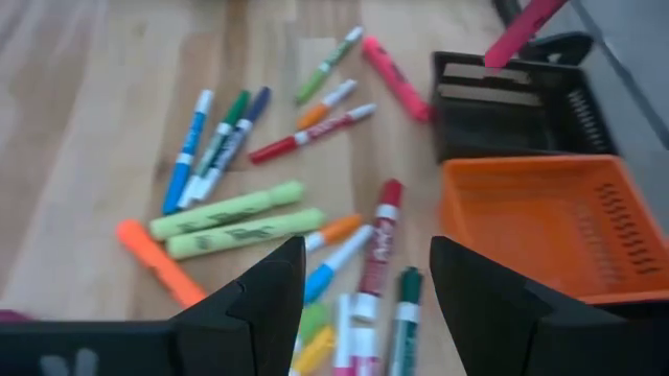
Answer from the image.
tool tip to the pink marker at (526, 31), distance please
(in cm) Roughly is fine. around 21 centimeters
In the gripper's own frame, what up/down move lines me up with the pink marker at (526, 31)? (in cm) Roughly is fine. up 8 centimeters
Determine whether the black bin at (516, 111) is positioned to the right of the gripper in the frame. yes
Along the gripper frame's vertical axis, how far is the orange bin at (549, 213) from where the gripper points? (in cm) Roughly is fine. down 7 centimeters
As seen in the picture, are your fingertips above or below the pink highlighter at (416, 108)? below
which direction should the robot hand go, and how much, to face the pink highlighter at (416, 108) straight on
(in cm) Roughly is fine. right 7 centimeters; up 1 centimeter
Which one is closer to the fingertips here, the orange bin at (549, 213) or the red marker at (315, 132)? the red marker
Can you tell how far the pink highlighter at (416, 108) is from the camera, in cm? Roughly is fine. around 34 centimeters
